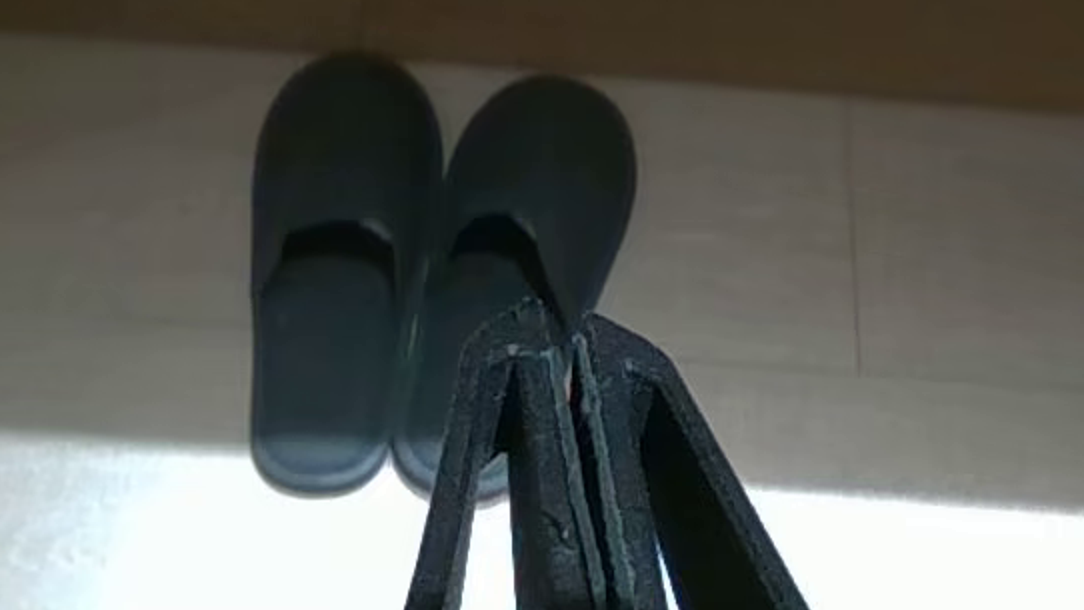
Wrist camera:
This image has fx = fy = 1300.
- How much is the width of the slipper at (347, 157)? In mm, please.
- About 89 mm.
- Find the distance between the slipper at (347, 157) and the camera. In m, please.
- It's roughly 0.732 m from the lens.
